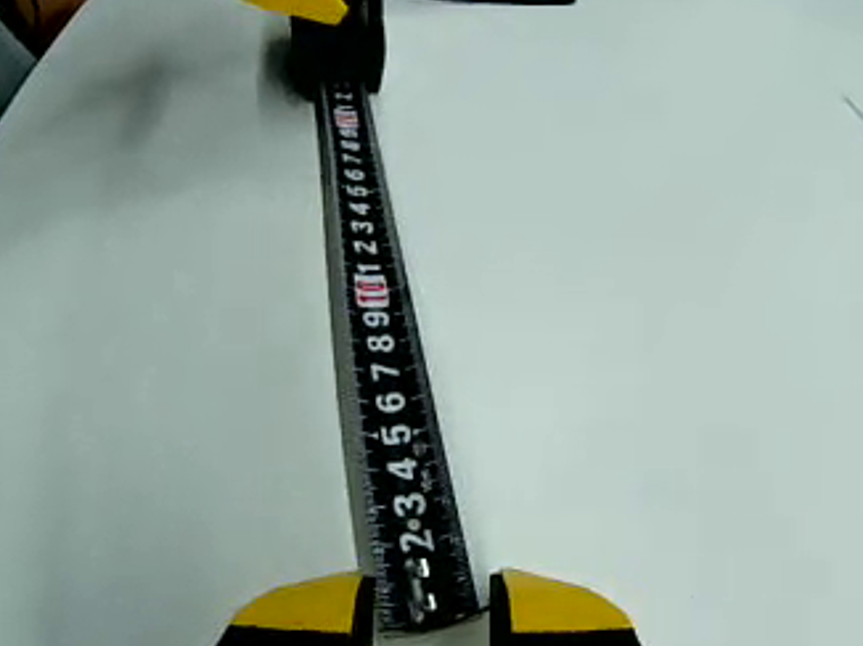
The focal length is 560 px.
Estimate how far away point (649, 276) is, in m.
0.200
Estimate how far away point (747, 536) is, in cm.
14.1
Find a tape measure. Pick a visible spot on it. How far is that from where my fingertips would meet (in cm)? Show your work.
Where the fingertips would meet: pixel (451, 556), depth ≈ 12.5 cm
Tape measure: pixel (393, 446), depth ≈ 14.5 cm
Forward = object depth - fingertip depth = 14.5 - 12.5 = 2.0 cm
Right of the fingertips ≈ -1.5 cm
Down from the fingertips ≈ -2.3 cm
Total distance = √(forward² + right² + down²) = √(2.0² + (-1.5)² + (-2.3)²) = 3.4 cm
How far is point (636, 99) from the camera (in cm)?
27.4
